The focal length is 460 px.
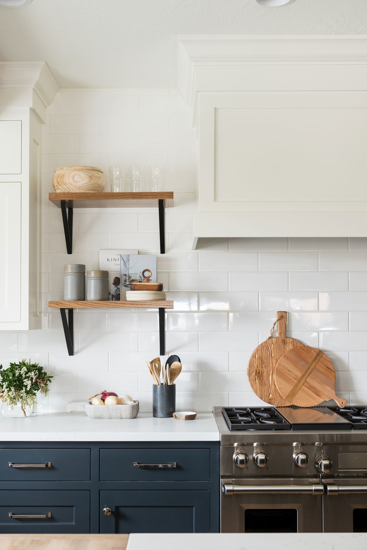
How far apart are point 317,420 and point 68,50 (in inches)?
82.6

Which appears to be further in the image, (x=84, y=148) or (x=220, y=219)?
(x=84, y=148)

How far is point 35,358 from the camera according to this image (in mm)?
2520

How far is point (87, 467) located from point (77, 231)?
123 centimetres

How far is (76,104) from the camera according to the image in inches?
103

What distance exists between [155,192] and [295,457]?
139 cm

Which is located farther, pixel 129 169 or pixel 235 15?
pixel 129 169

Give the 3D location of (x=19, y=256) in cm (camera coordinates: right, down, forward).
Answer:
(-82, -9, 231)

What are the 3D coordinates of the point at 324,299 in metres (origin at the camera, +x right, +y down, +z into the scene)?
(0.77, 0.13, 2.53)

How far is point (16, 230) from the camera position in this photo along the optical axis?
2.31m

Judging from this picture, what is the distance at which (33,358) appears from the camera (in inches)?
99.3

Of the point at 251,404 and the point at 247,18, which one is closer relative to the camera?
the point at 247,18

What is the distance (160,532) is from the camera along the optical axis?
197 centimetres

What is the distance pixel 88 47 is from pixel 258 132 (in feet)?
2.97

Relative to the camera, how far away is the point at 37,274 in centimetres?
250

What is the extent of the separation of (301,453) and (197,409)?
693 millimetres

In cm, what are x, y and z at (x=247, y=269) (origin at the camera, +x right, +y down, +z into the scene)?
(35, -3, 254)

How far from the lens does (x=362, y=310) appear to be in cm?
253

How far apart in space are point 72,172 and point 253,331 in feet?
4.15

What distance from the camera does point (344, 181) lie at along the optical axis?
6.98 feet

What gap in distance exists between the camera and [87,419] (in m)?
2.26
